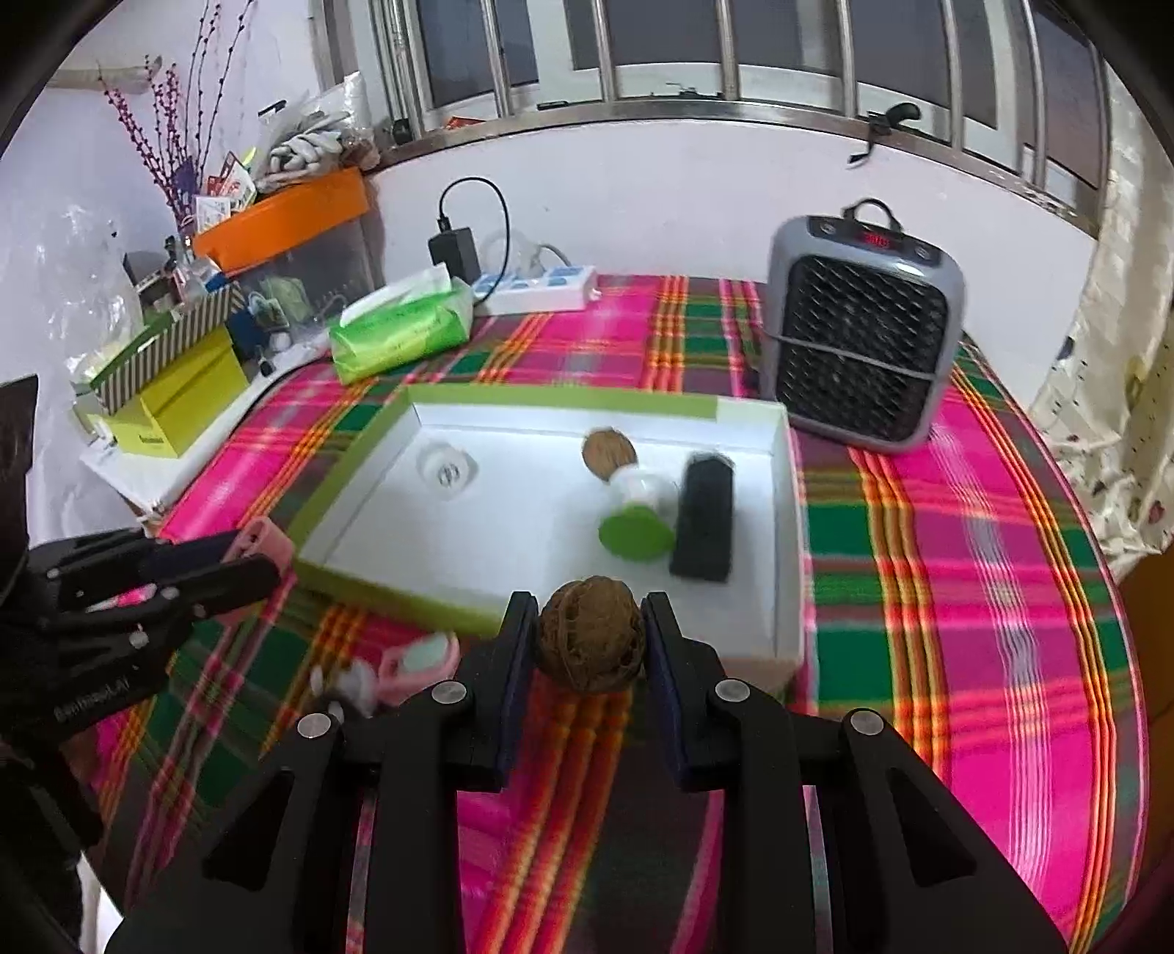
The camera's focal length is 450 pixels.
Operator: Tell which is farther away: the brown walnut at x=589, y=641 or the green tissue pack at x=400, y=335.
Robot: the green tissue pack
Operator: Given the black block at x=705, y=525 and the power strip at x=544, y=288, return the one closer to the camera.
Robot: the black block
Operator: Next, the distance between the white roll at x=446, y=464 and the grey heater at x=863, y=331. No need to be exact. Say it as you would aloud.
Robot: twenty-four centimetres
